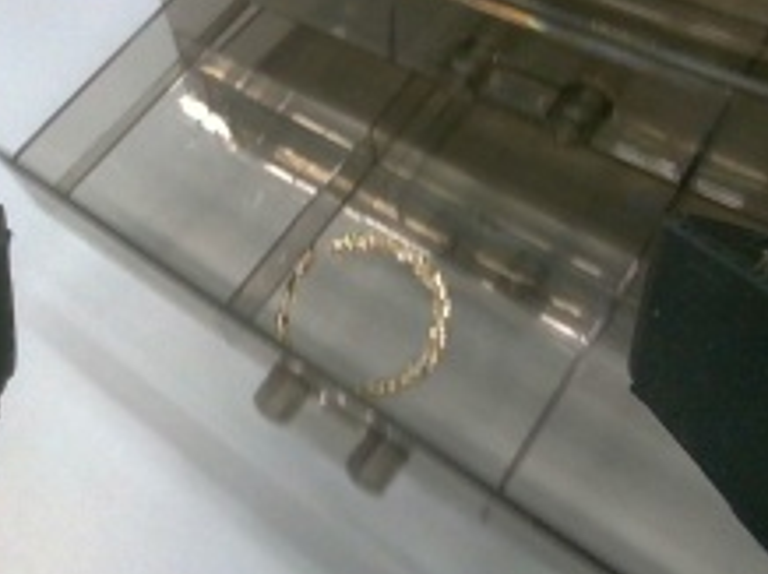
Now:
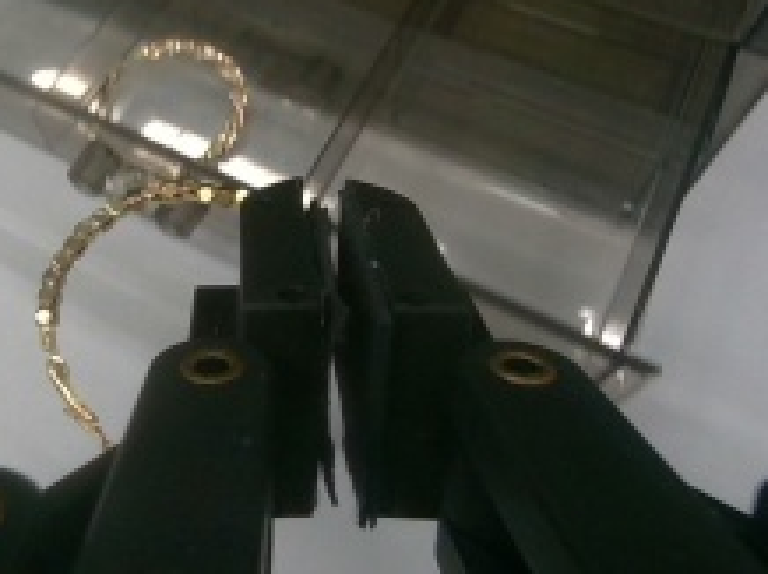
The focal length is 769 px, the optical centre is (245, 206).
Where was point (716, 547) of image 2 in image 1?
on the gripper
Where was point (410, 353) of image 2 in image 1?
on the gripper
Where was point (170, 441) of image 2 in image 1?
on the gripper
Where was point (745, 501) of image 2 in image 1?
out of view
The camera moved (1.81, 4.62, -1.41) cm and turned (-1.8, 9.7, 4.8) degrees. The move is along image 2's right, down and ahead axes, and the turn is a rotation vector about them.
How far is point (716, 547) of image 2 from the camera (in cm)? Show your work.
Match in image 1: it moves with the camera, so can't triangulate
Depth ≈ 5.0 cm
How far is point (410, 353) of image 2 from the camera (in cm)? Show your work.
Match in image 1: it moves with the camera, so can't triangulate
Depth ≈ 7.4 cm
